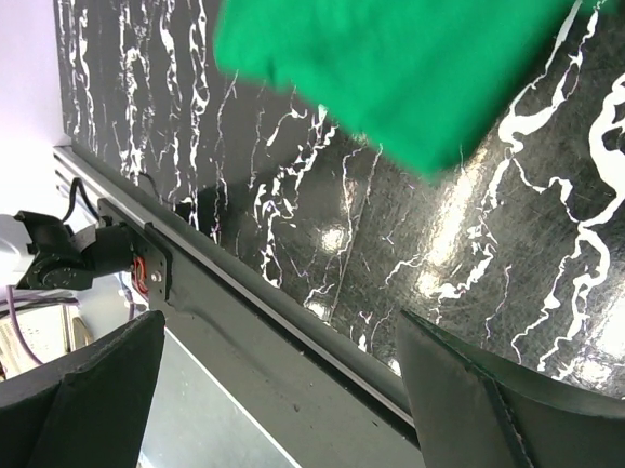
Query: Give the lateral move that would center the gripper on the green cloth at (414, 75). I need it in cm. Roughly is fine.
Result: My estimate is 7 cm right.
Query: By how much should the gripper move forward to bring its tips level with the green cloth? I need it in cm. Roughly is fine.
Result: 15 cm.
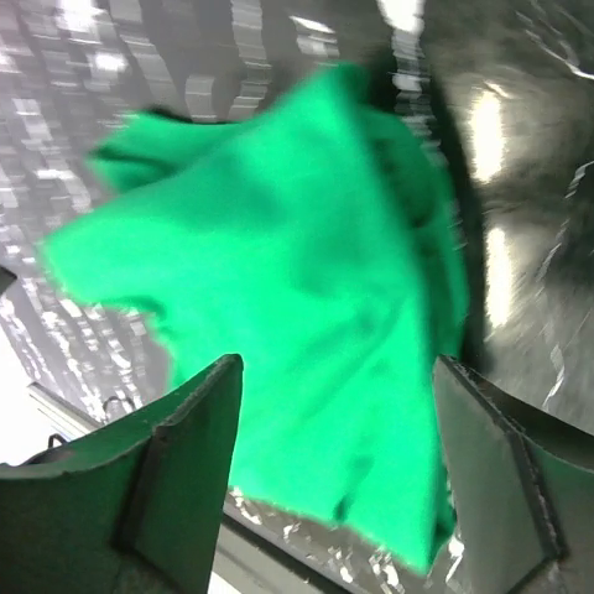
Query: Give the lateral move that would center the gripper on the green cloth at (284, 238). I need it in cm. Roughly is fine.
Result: My estimate is 2 cm left.
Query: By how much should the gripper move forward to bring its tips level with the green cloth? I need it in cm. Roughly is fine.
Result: 5 cm.
